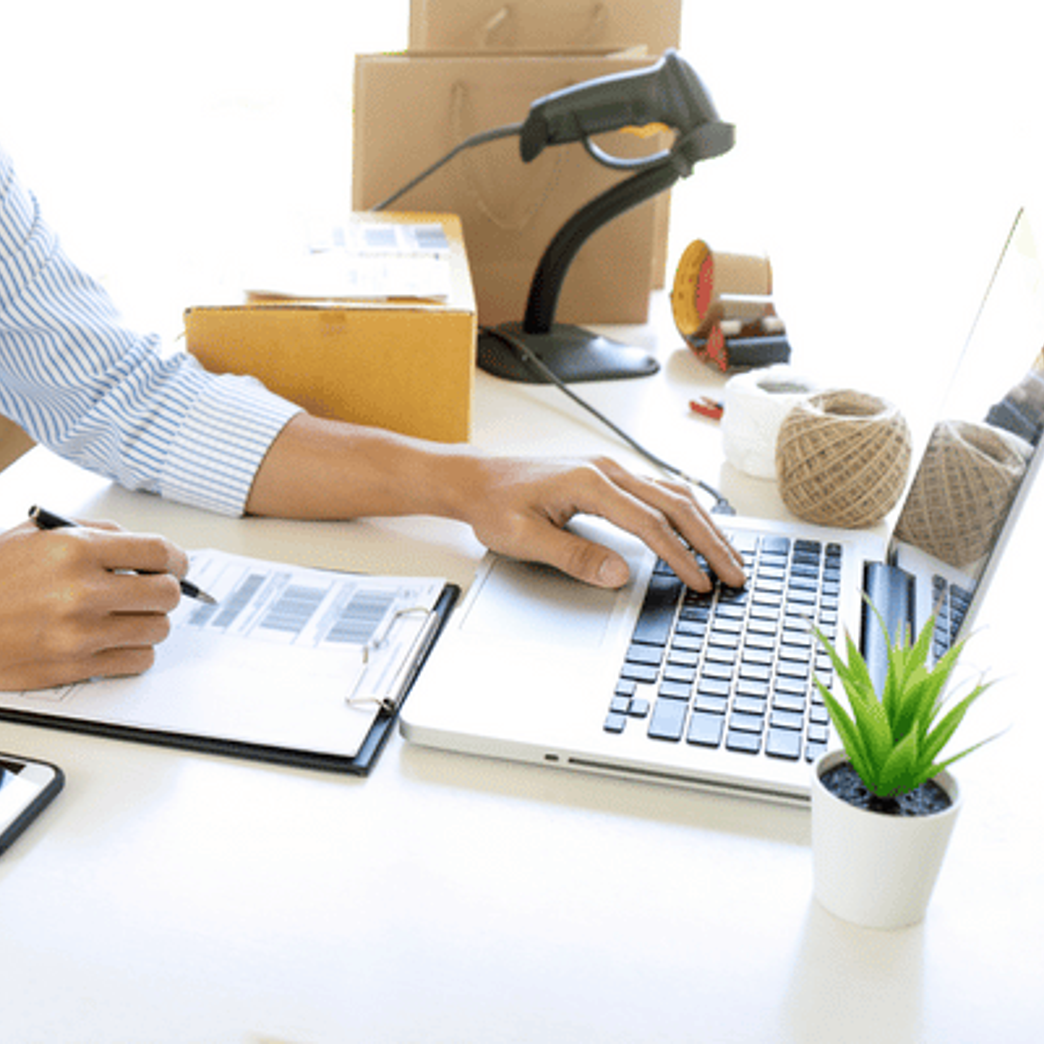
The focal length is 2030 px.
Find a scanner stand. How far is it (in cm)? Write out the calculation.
Pixel: (554, 270)
Opposite edges: (523, 382), (711, 123)
Size in pixels = sqrt((711 - 523)**2 + (382 - 123)**2) = 320 px
Actual size ~ 22.0 cm
Distance from the camera = focal length * actual size / size in pixels = 2030 * 22.0 / 320 = 139.6 cm
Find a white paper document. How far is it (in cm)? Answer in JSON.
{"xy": [262, 661], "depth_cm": 97.2}
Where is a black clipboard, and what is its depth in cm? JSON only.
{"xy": [194, 739], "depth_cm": 91.8}
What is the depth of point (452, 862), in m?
0.851
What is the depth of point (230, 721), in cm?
92.7
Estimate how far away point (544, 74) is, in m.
1.443
